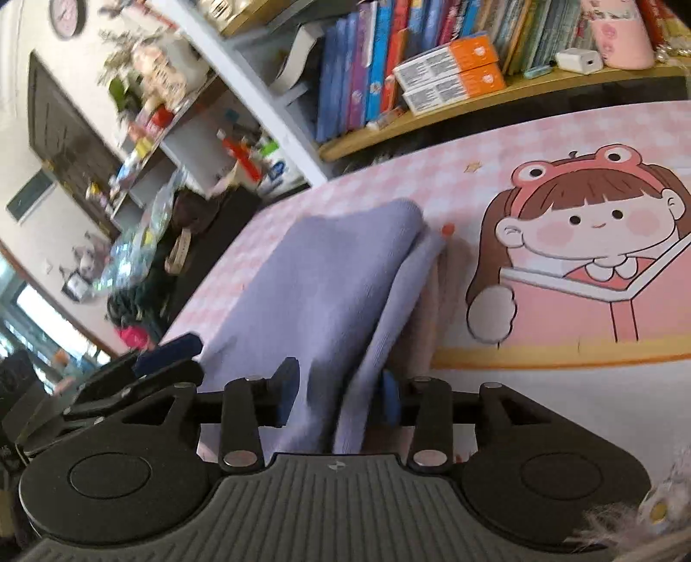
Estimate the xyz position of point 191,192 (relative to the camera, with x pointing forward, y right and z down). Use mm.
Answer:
(621, -303, -202)

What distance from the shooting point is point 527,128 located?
0.996 ft

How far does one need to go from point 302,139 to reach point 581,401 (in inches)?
20.87

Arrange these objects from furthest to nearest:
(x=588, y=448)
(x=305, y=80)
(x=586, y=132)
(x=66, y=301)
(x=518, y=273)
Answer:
(x=66, y=301)
(x=305, y=80)
(x=586, y=132)
(x=518, y=273)
(x=588, y=448)

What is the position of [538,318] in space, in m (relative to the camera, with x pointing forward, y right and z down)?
(0.163, 0.121, 0.018)

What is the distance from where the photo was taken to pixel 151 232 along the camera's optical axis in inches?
24.09

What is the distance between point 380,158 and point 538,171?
328mm

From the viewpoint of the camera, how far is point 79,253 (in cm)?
195.3

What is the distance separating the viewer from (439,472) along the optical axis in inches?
2.07

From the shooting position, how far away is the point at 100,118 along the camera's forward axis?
104.9 centimetres

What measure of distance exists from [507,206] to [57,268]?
2.779m

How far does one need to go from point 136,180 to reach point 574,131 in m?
1.201

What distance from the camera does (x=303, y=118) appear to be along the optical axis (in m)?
0.542

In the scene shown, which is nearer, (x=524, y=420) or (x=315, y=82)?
(x=524, y=420)

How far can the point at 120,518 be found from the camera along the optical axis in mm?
33

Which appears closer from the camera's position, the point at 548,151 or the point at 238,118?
the point at 548,151

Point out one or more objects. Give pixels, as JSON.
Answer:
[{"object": "garment", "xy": [328, 277]}]

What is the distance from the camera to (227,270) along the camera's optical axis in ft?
1.759
